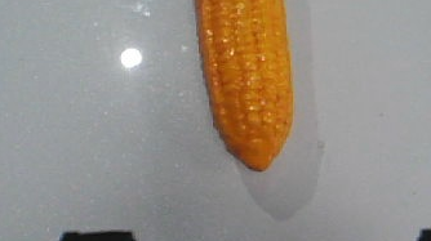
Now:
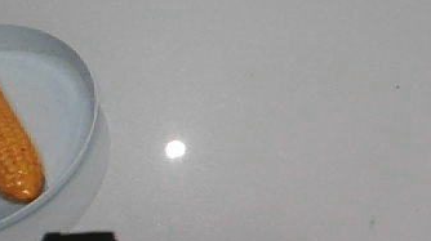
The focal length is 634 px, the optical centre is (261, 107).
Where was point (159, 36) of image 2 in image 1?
out of view
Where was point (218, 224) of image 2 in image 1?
[106, 185]
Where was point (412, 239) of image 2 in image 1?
[377, 152]
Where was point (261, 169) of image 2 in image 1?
[155, 94]
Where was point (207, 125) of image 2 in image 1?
[71, 45]
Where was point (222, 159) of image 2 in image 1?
[99, 90]
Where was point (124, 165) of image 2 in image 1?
out of view
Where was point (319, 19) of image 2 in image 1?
out of view
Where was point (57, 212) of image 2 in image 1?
out of view
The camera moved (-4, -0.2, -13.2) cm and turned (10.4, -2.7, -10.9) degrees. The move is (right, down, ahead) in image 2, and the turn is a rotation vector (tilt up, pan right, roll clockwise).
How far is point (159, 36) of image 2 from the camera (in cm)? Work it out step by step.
Match in image 1: out of view, so can't triangulate
Estimated depth ≈ 51.9 cm
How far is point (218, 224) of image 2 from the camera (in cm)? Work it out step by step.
Match in image 1: (106, 185)
Lens distortion: small
With the camera's turn undone = (106, 185) rotated by (-10.4, 2.7, 10.9) degrees = (109, 274)
Disparity in x = 109 - 218 = -109 px
Pixels from centre = 109 - 261 = -152 px
Depth = (focal length · move right - pixels from centre · move ahead) / disparity = (634 · (-4) - (-152) · (-13.2)) / (-109) = (-2536 - 2006.4) / (-109) = -4542.4 / (-109) = 41.7 cm
